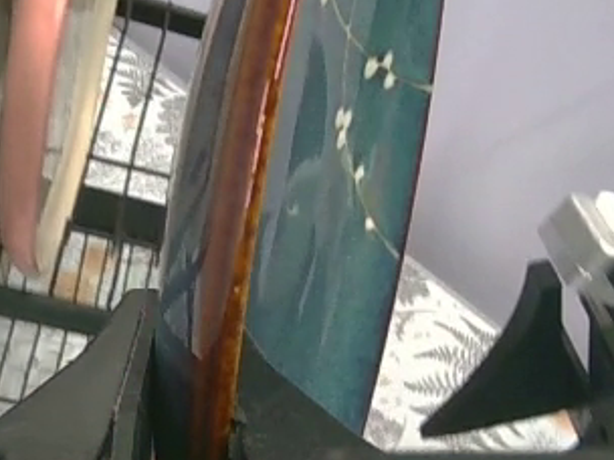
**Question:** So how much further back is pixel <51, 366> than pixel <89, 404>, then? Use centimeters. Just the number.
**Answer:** 44.2

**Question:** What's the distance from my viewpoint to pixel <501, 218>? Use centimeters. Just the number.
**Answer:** 70.3

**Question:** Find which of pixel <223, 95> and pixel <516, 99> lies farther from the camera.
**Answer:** pixel <516, 99>

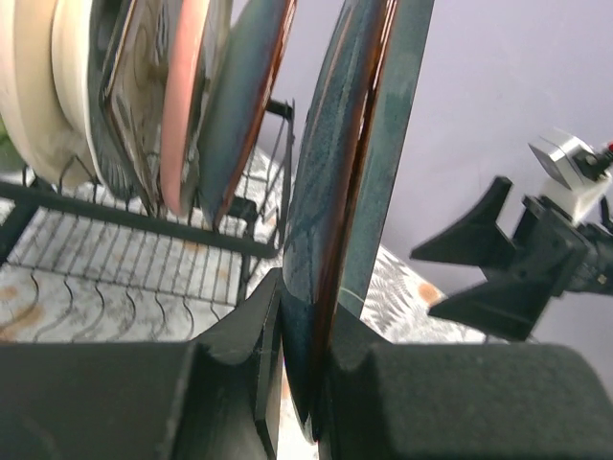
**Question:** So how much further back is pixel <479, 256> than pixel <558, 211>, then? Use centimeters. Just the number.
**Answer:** 8.1

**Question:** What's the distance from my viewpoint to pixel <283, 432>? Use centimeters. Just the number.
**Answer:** 45.0

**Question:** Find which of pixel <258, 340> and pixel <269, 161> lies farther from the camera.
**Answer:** pixel <269, 161>

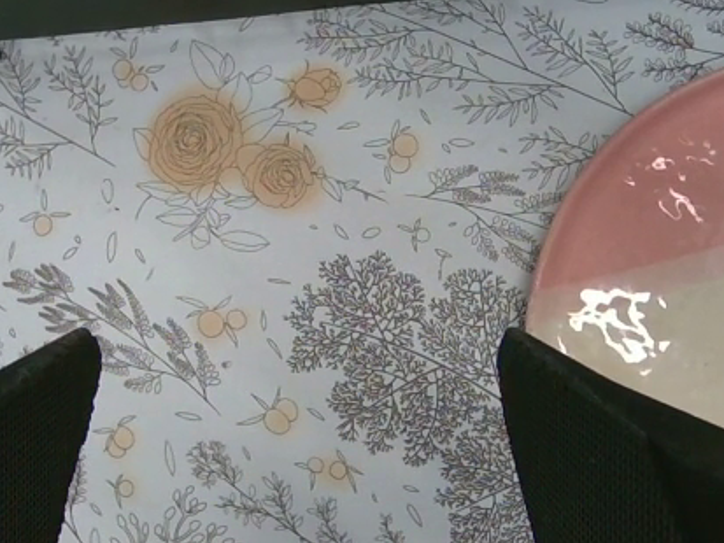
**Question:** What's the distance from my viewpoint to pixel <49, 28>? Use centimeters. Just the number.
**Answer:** 26.8

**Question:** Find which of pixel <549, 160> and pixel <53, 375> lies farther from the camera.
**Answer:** pixel <549, 160>

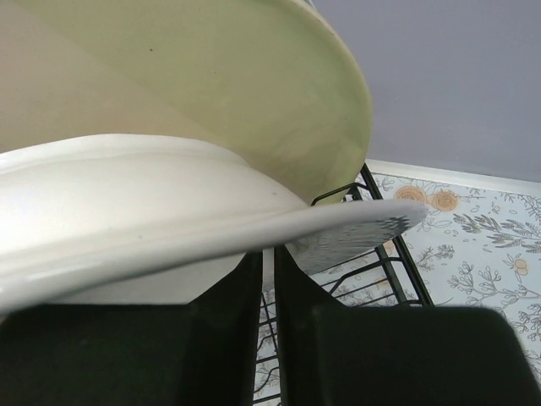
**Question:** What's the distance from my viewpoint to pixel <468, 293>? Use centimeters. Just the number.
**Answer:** 36.6

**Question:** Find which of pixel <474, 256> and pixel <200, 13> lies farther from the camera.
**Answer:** pixel <474, 256>

